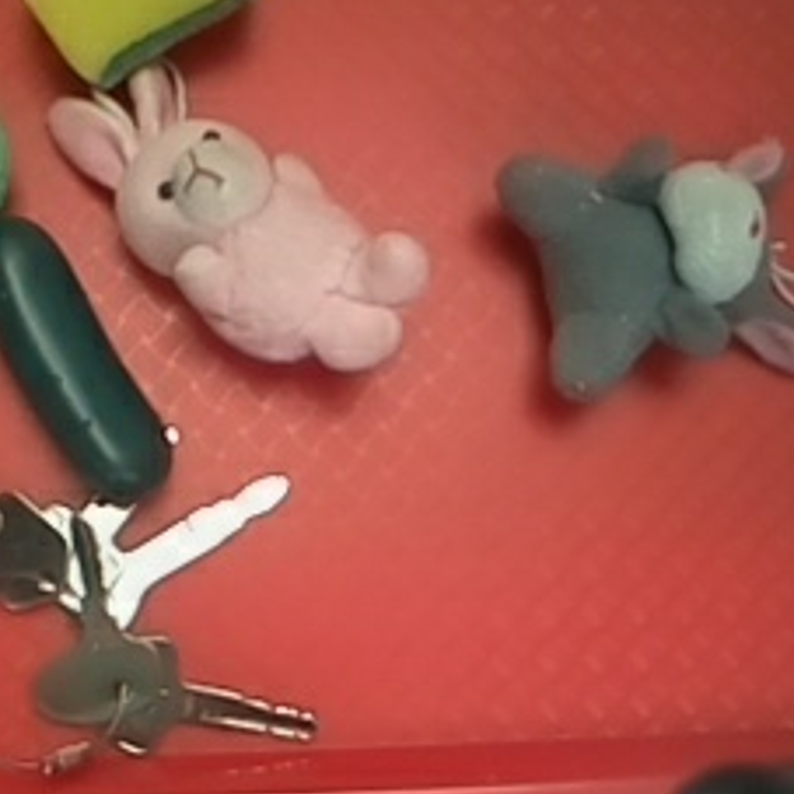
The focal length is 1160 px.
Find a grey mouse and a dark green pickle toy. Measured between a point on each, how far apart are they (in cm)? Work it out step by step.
Grey mouse: pixel (659, 260), depth ≈ 27.7 cm
Dark green pickle toy: pixel (75, 348), depth ≈ 27.4 cm
Gap in the image plane ≈ 14.2 cm
Depth gap = 27.7 − 27.4 = 0.3 cm
Straight-line distance = √(gap in the image plane² + depth gap²) = √(14.2² + 0.3²) = 14.2 cm
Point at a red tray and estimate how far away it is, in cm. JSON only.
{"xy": [641, 585], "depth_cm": 28.7}
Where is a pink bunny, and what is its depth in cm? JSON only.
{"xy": [239, 218], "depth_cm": 26.3}
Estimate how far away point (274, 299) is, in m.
0.27
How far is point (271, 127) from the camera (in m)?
0.29
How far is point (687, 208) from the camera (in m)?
0.28
